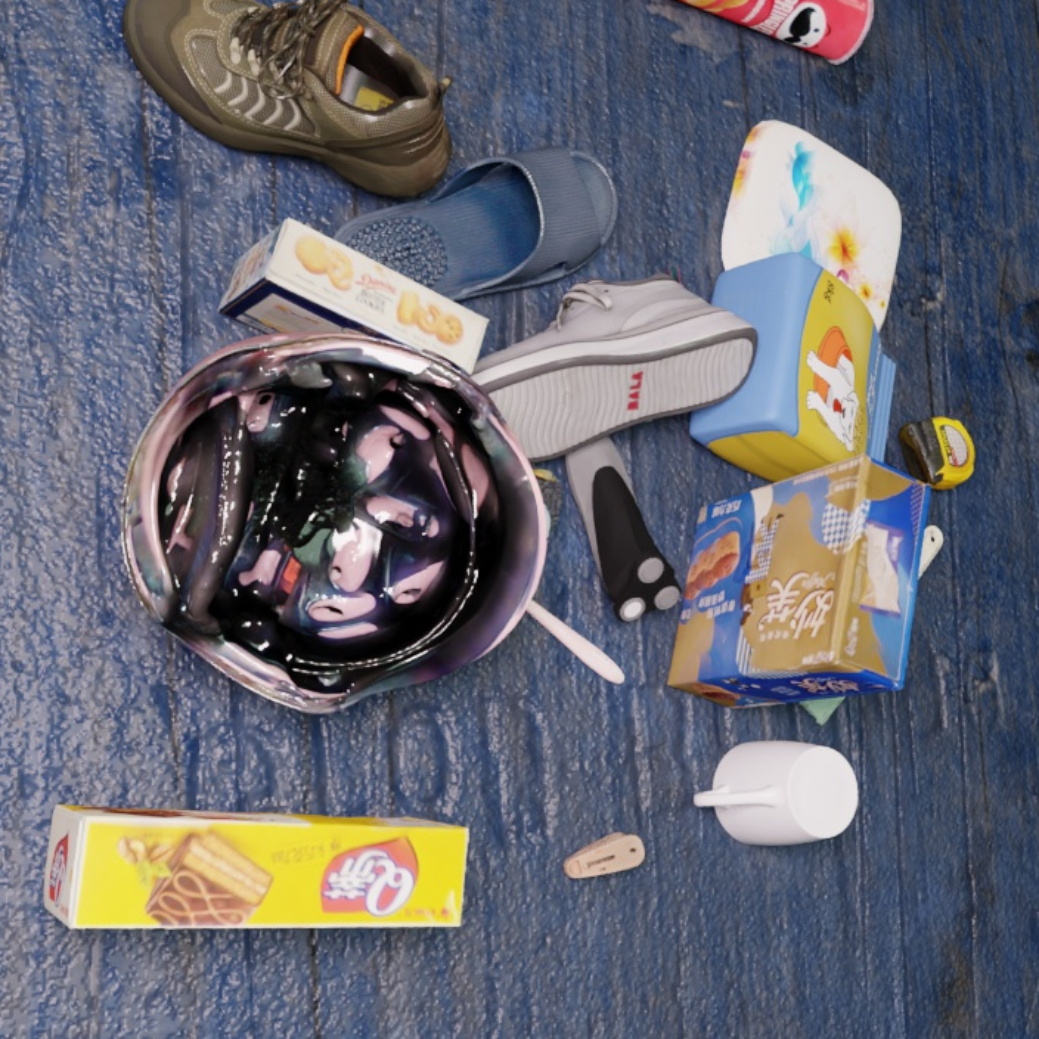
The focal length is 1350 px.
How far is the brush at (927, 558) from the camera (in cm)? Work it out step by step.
Opposite edges: (942, 531), (810, 716)
Actual span parallel to the image plane ≈ 19.6 cm
Span in pixels = √((942 - 810)² + (716 - 531)²) = 227 px
Depth = focal length · actual span / span in pixels = 1350 · 19.6 / 227 = 116.6 cm
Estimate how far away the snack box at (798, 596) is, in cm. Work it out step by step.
Opposite edges: (684, 578), (919, 576)
Actual span parallel to the image plane ≈ 17.6 cm
Span in pixels = √((919 - 684)² + (578 - 576)²) = 235 px
Depth = focal length · actual span / span in pixels = 1350 · 17.6 / 235 = 101.1 cm
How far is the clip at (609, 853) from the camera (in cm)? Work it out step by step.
Opposite edges: (563, 863), (644, 847)
Actual span parallel to the image plane ≈ 6.1 cm
Span in pixels = √((644 - 563)² + (863 - 847)²) = 83 px
Depth = focal length · actual span / span in pixels = 1350 · 6.1 / 83 = 99.2 cm
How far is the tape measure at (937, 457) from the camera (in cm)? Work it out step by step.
Opposite edges: (902, 452), (975, 452)
Actual span parallel to the image plane ≈ 6.6 cm
Span in pixels = 975 - 902 = 73 px
Depth = focal length · actual span / span in pixels = 1350 · 6.6 / 73 = 122.1 cm
